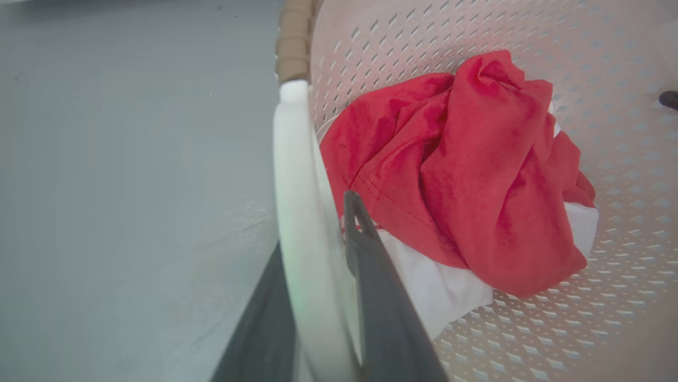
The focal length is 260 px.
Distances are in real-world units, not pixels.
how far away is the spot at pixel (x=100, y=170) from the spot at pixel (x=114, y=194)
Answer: 28 millimeters
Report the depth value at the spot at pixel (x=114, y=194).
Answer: 244 millimeters
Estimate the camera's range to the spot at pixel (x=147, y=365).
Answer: 215 millimeters
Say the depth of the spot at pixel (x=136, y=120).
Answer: 258 millimeters
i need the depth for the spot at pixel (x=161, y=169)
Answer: 256 millimeters
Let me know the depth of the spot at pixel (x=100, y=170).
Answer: 245 millimeters
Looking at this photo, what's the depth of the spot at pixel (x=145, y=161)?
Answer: 254 millimeters
